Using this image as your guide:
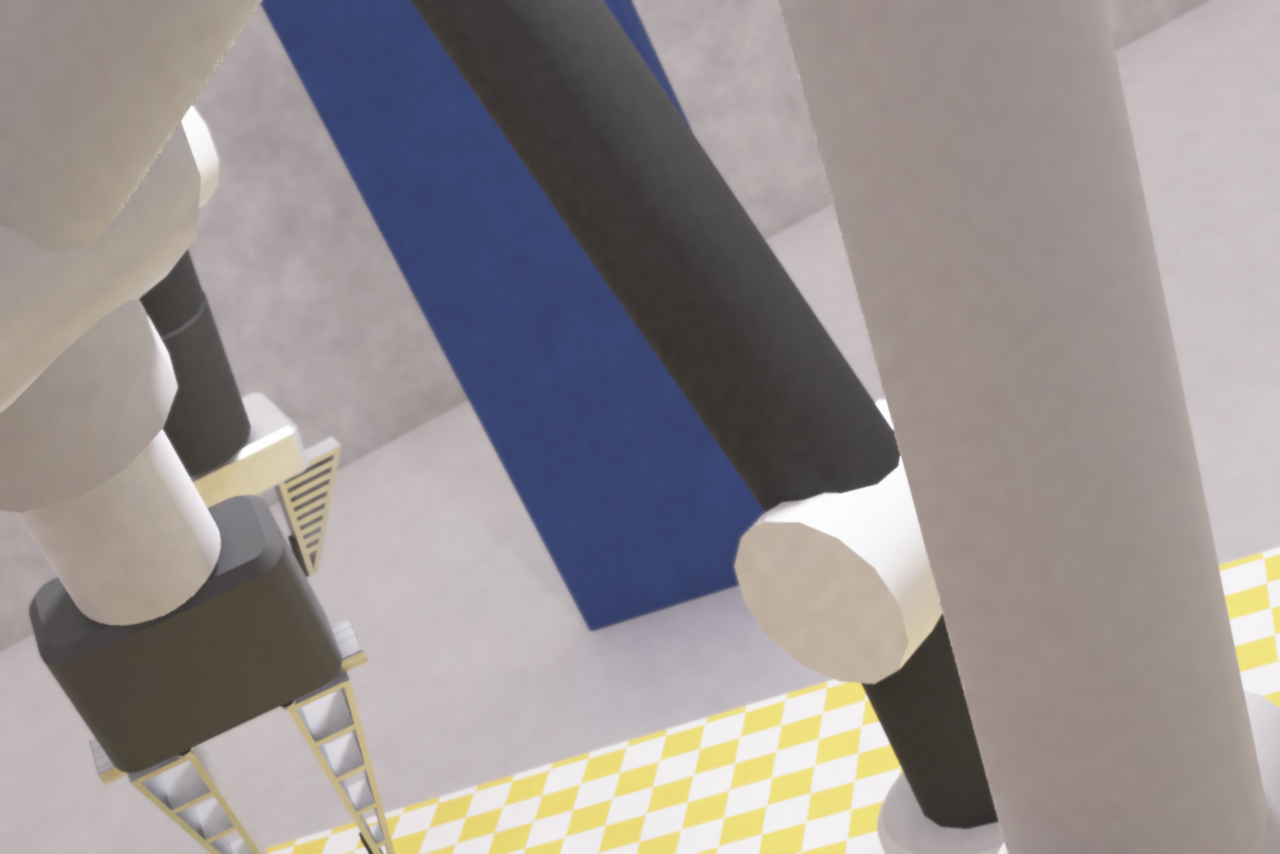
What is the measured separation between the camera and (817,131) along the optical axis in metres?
0.53

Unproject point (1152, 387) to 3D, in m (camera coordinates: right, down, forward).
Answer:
(0.116, -0.009, 0.546)

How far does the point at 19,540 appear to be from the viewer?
367.7 centimetres

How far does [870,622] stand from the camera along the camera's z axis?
2.830ft

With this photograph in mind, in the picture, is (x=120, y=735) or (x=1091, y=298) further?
(x=120, y=735)

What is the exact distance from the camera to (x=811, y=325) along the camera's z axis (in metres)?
0.87

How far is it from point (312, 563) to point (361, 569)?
217.4 cm

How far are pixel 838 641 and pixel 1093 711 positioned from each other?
1.009 feet

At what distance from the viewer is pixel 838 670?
89.0cm

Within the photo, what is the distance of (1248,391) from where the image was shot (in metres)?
2.71

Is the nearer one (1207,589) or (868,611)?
(1207,589)

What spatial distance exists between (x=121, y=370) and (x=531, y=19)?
0.26 meters

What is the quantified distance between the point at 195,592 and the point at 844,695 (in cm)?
49.1

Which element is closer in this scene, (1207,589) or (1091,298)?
(1091,298)

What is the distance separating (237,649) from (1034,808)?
242 mm

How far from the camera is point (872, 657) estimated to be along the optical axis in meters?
0.87

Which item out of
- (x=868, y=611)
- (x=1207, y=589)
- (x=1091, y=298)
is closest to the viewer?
(x=1091, y=298)

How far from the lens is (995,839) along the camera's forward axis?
90.5cm

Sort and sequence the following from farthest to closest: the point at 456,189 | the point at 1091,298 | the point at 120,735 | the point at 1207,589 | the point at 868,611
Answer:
the point at 456,189
the point at 868,611
the point at 120,735
the point at 1207,589
the point at 1091,298

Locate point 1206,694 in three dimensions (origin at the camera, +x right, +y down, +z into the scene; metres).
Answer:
(0.137, 0.065, 0.583)

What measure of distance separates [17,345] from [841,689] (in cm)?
61.3

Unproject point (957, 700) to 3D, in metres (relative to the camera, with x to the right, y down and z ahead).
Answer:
(0.118, 0.101, 0.894)

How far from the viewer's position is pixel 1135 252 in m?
0.53
